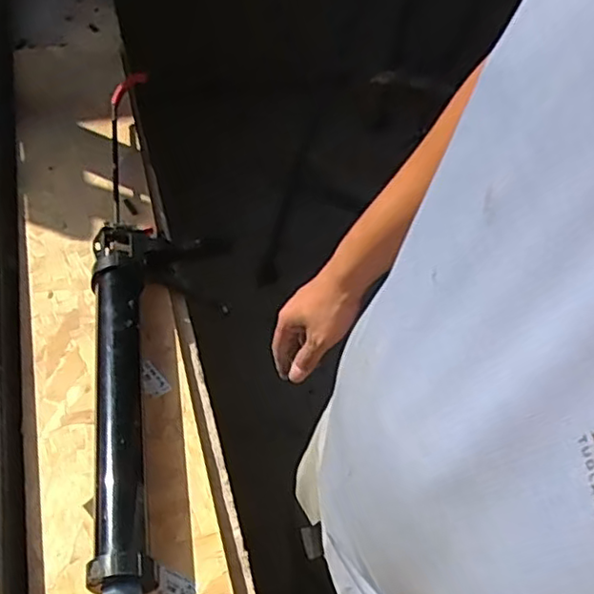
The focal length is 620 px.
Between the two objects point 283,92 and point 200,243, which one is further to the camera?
point 283,92

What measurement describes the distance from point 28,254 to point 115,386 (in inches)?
11.56

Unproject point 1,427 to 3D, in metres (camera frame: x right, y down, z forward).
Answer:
(-0.299, 0.130, 0.569)

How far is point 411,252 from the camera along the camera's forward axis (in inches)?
13.22

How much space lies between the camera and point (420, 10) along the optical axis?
1.912m

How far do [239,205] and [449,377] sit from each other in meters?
1.699

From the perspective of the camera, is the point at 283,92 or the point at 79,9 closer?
the point at 79,9

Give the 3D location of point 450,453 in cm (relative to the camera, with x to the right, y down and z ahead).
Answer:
(6.5, 7.1, 28.5)

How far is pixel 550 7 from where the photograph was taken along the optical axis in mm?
267

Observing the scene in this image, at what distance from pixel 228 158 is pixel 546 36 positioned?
166.7cm

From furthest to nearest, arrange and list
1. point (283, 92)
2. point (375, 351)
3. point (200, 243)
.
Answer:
point (283, 92) → point (200, 243) → point (375, 351)

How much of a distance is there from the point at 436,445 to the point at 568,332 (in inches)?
3.29

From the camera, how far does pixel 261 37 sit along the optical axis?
1719 millimetres

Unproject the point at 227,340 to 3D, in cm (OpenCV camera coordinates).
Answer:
(-21.9, 13.8, 185.6)

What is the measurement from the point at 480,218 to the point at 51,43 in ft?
3.565

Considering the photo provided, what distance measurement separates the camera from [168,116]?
1.694m

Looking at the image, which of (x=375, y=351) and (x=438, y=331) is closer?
(x=438, y=331)

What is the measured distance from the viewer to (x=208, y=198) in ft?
6.192

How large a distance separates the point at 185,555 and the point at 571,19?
0.488m

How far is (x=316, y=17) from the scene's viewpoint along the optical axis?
5.778ft

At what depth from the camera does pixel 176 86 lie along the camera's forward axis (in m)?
1.655

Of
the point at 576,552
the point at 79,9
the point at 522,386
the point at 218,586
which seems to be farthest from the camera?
the point at 79,9

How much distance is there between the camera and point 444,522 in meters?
0.290
